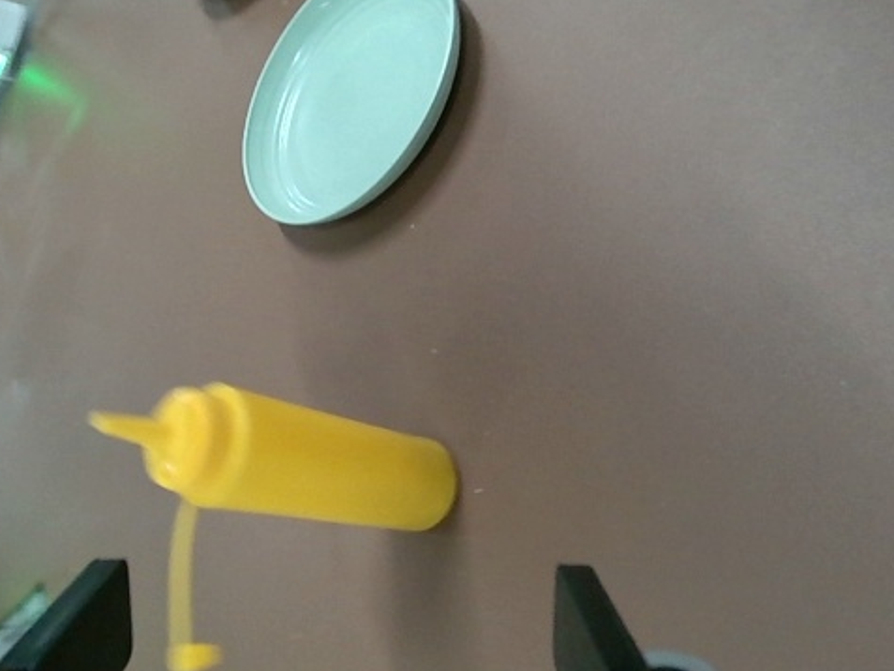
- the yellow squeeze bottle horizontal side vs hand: left
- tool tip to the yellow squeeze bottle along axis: 10.3 centimeters
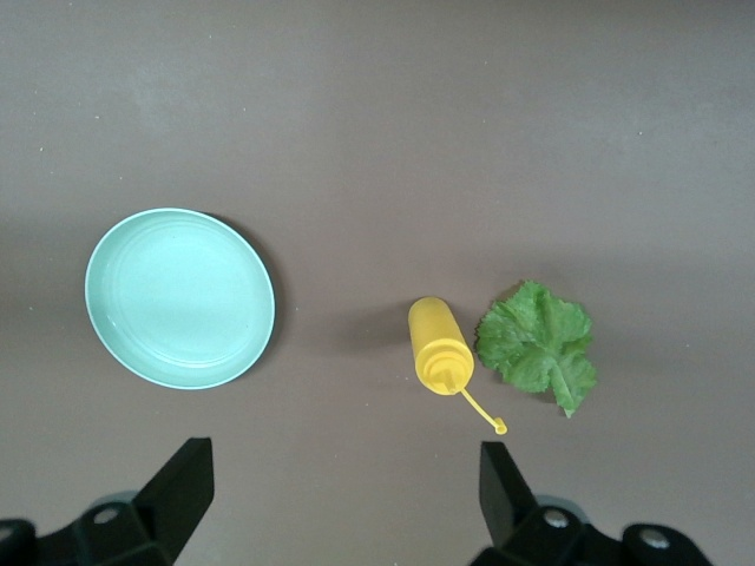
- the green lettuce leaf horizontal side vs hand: right
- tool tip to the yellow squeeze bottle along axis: 19.3 centimeters
